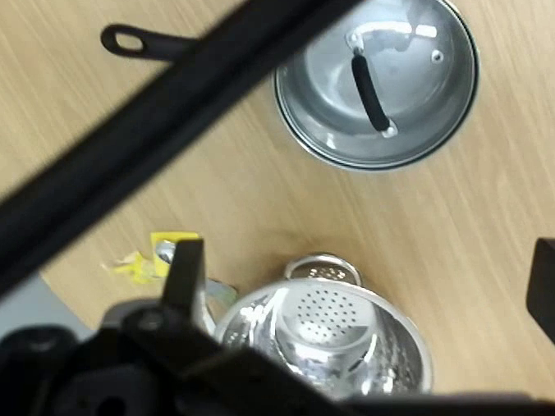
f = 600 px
How far into the scene is pixel (43, 20), counting from the camera? Round it. Reply in plain English.
Maybe 0.64 m.
how far away is pixel (43, 68) from the camera in this shot
Round it. Reply in plain English.
Depth: 0.66 m.
Report the depth value at pixel (394, 15). Round it. Reply in plain English.
About 0.58 m.
Along the camera's viewing axis, how much farther is pixel (123, 291) than pixel (529, 228)? Round it. Reply in plain English.
0.13 m farther.
